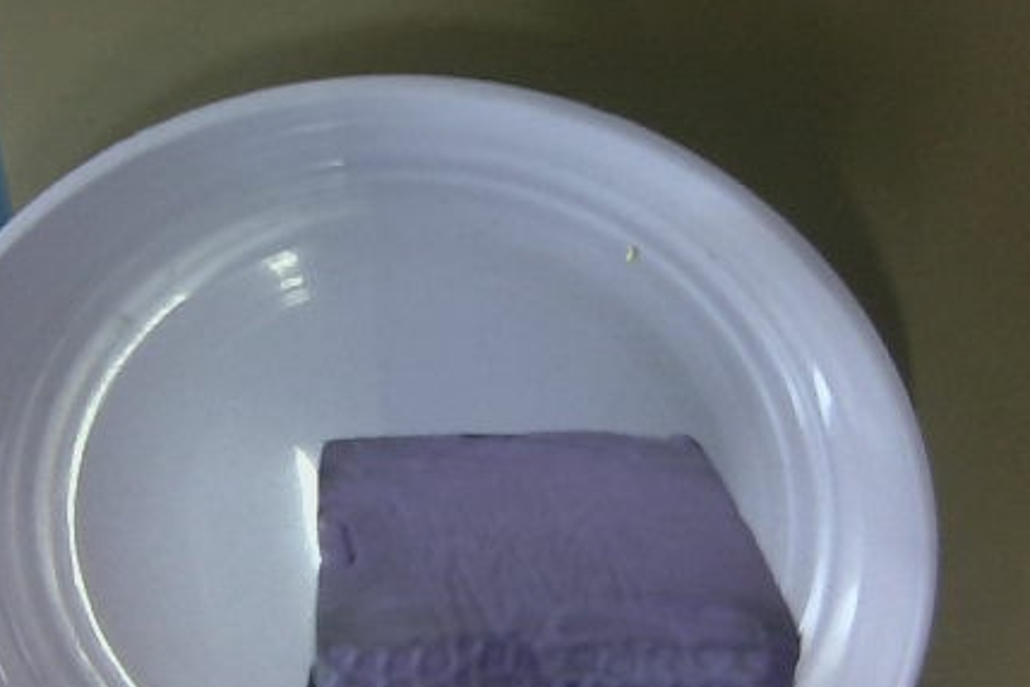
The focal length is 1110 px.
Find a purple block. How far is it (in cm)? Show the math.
Pixel: (560, 637)
Opposite edges: (315, 664), (793, 664)
Size in the image = 793 - 315 = 478 px
True size: about 5.6 cm
Distance = focal length * true size / size in the image = 1110 * 5.6 / 478 = 13.0 cm
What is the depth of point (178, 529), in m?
0.227
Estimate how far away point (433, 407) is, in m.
0.220
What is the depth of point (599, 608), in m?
0.136
